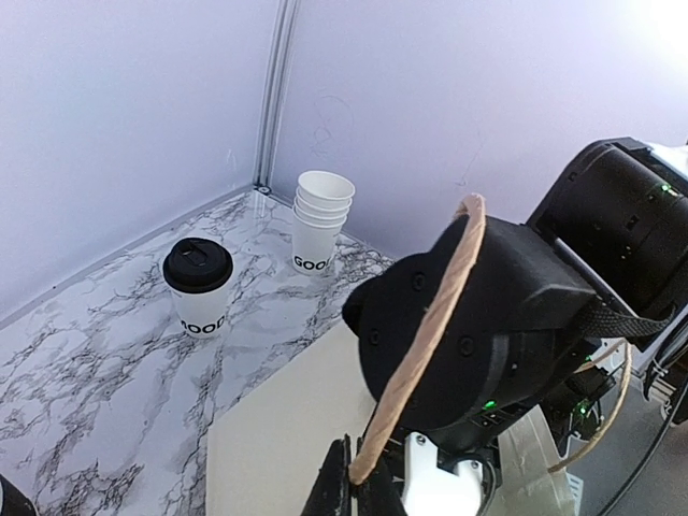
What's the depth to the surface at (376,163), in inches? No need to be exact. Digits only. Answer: 28
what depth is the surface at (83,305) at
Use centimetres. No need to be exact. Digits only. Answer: 45
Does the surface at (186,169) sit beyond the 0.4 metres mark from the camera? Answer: yes
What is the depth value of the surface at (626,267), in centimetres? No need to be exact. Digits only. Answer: 12
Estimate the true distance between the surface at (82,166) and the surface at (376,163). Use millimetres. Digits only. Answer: 546
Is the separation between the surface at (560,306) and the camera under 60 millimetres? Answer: no
